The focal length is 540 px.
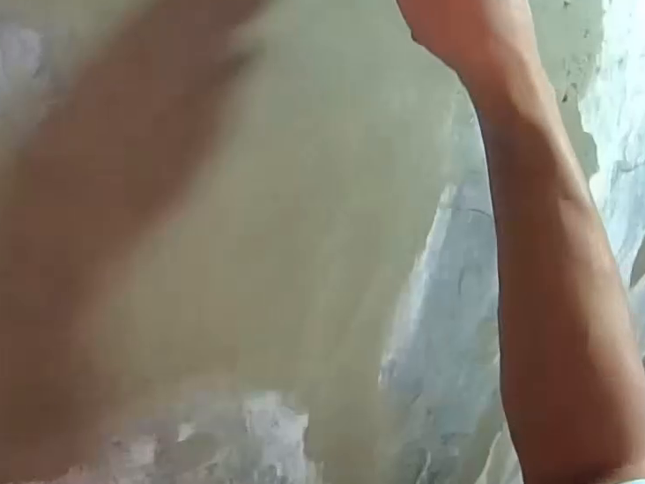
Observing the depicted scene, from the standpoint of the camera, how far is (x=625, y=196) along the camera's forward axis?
71.6 centimetres

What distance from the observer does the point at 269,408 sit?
0.57 meters

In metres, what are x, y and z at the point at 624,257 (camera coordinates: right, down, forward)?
(0.502, 0.011, 0.796)

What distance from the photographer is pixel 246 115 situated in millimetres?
399

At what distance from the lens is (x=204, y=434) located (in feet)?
1.77

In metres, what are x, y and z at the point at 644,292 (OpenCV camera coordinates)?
(0.633, 0.076, 0.918)

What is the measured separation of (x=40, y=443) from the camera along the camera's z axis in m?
0.44

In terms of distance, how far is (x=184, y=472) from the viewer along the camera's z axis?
1.797ft

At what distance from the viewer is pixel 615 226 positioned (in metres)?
0.74

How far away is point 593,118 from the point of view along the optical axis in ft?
1.97

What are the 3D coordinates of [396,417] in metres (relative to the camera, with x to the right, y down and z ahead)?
(0.102, 0.226, 0.681)

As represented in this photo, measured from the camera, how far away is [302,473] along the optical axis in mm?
644
